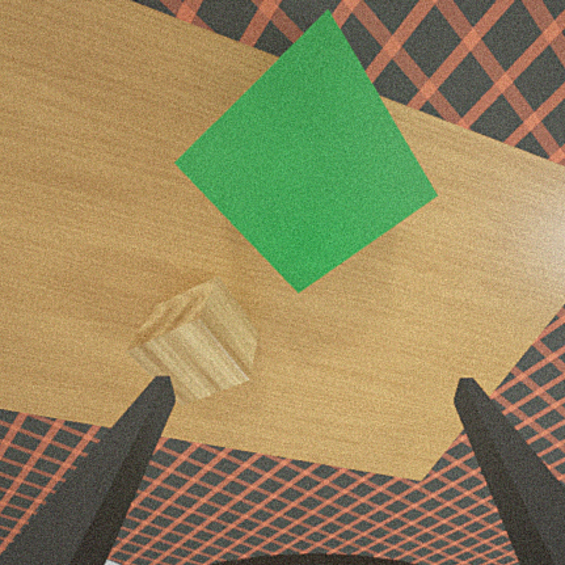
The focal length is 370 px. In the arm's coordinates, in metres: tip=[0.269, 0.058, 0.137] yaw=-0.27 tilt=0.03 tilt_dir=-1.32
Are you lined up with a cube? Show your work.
Cube: pixel (197, 342)
Going straight down, the gripper lands at: (314, 290)
Error right in the picture ≈ -0.053 m
Error up in the picture ≈ -0.003 m
Picture right, in the arm's axes = (cos(yaw), sin(yaw)) = (cos(-0.27), sin(-0.27)) = (0.964, -0.267)
Picture up, in the arm's axes = (-sin(yaw), cos(yaw)) = (0.267, 0.964)
Move = error right × picture right + error up × picture up = -0.053 × (0.964, -0.267) + (-0.003) × (0.267, 0.964) = (-0.052, 0.011) m
New position = tip + move = (0.269, 0.058) + (-0.052, 0.011) = (0.217, 0.069) m
Length of the move = √((-0.052)² + 0.011²) = 0.053 m
Lined up (within 0.02 m)? 0.053 ≥ 0.02, so no
